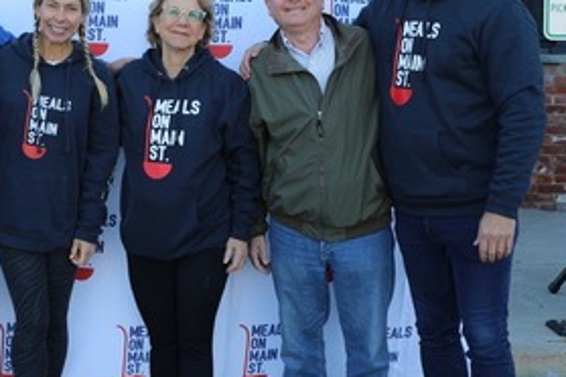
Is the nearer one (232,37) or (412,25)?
(412,25)

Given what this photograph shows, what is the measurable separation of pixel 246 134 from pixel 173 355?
0.90 m

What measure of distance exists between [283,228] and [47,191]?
883 mm

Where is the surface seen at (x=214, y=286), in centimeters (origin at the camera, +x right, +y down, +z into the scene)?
(-26, 37, 380)

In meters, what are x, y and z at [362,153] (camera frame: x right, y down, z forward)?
(0.28, -0.13, 3.64)

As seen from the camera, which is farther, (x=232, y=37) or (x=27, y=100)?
(x=232, y=37)

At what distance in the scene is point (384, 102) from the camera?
3.60 m

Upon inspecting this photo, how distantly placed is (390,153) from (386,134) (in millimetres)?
67

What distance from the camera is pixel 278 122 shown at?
3661 millimetres

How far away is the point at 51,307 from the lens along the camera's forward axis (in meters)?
3.84

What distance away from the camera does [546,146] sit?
8313 millimetres

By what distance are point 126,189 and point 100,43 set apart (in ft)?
2.82

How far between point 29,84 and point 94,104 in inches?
9.9

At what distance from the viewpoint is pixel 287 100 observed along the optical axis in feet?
12.0

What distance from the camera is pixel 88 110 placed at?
3686mm

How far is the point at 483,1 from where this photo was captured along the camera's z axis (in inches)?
133

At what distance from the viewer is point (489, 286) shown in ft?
11.5

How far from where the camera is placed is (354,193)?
3617 millimetres

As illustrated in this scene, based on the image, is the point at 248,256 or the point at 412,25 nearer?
the point at 412,25

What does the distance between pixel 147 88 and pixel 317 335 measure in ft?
3.73

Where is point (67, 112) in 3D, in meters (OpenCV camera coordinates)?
(-0.79, -0.28, 3.64)
